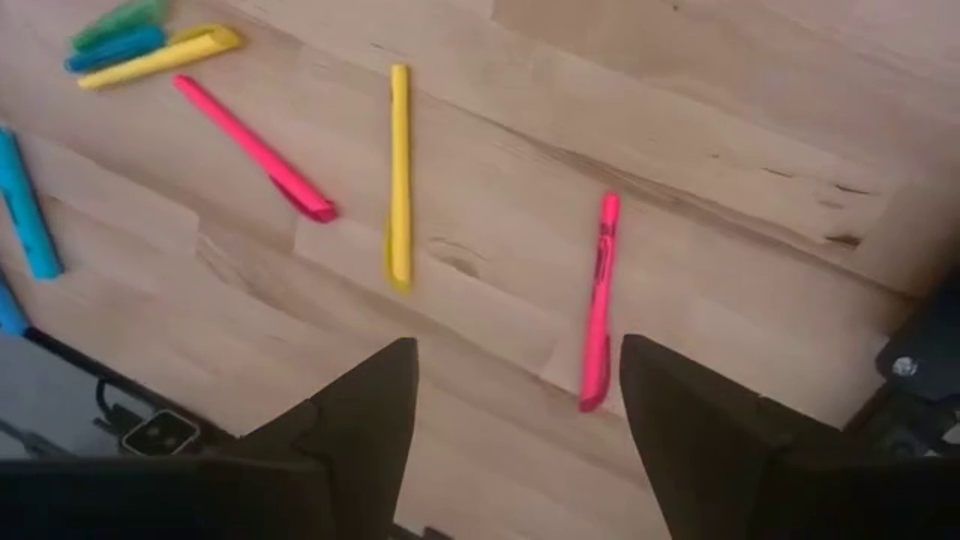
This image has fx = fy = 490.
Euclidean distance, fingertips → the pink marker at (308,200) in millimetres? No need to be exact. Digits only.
242
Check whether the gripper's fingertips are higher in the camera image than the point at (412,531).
yes
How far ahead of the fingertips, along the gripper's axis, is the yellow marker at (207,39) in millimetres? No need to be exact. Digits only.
224
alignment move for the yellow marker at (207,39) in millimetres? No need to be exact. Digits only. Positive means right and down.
-172, -86
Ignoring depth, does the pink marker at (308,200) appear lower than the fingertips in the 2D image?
no
